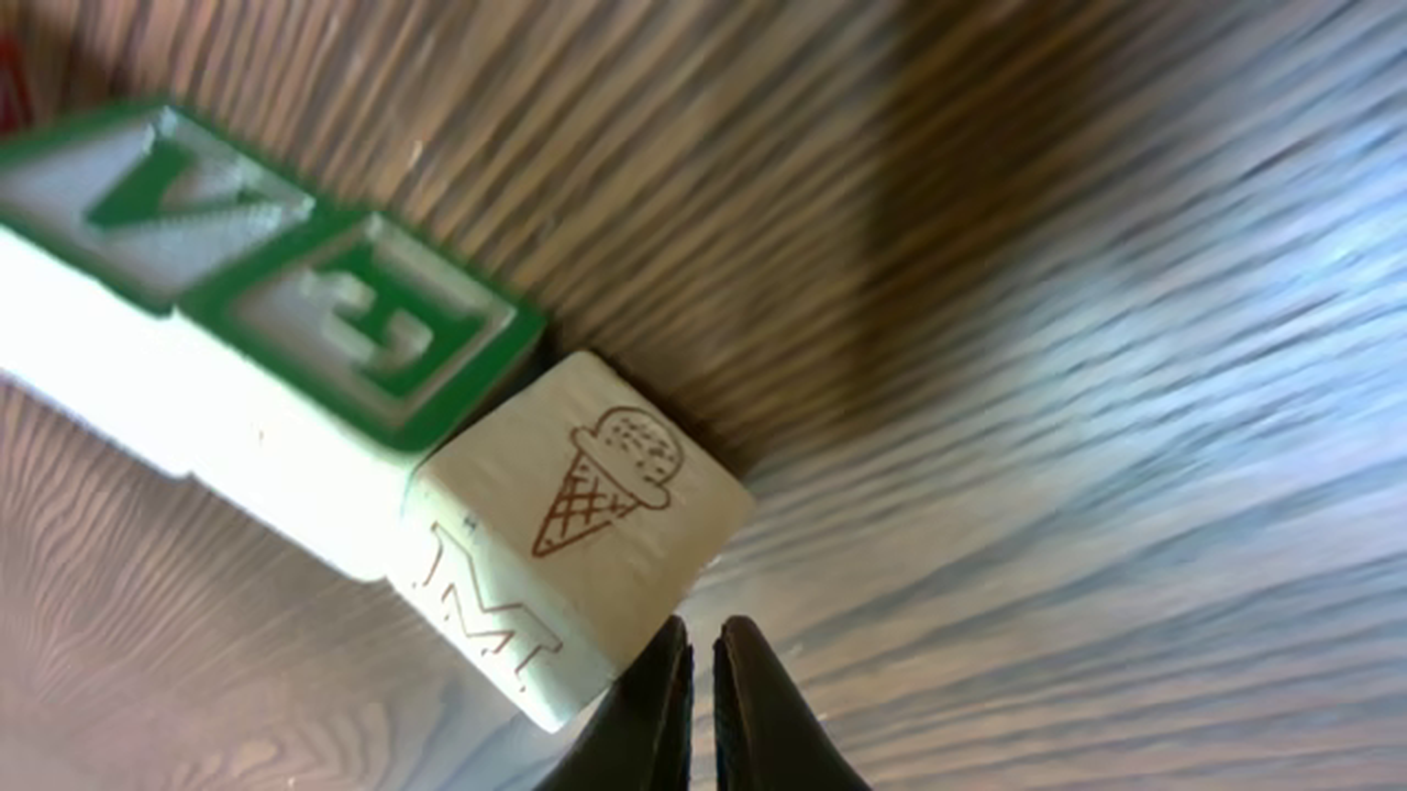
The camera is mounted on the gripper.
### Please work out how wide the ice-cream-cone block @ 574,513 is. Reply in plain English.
The ice-cream-cone block @ 574,513 measures 3.7 cm across.

